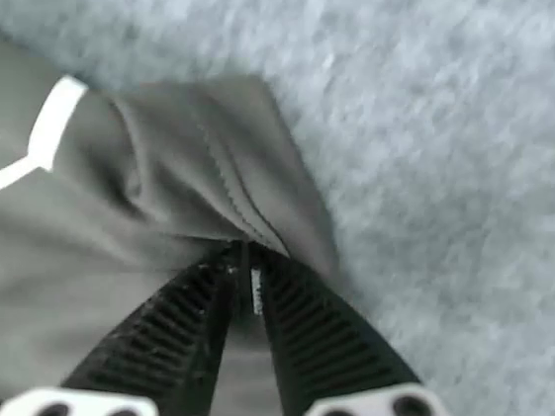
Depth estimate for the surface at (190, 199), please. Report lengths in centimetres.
11.5
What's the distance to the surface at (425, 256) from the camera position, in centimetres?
12.8
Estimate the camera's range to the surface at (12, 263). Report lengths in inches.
5.0
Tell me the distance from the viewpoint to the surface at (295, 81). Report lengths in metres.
0.106
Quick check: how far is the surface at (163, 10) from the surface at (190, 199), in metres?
0.045
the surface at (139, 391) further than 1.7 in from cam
Yes.
